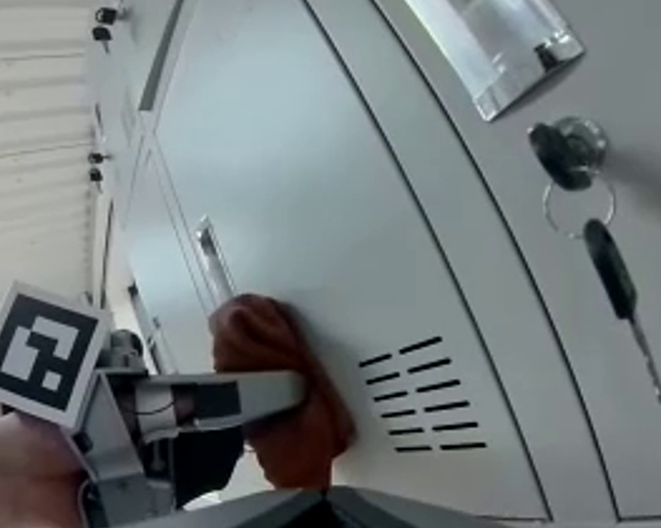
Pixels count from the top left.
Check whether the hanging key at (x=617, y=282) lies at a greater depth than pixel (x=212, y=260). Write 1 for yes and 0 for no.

0

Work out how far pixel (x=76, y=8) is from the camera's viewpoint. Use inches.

55.2in

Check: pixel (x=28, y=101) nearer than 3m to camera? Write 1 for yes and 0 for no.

1

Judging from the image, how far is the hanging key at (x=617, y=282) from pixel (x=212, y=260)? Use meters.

0.320m

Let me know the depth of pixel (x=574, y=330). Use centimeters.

12.1cm

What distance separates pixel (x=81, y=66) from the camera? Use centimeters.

168.9cm

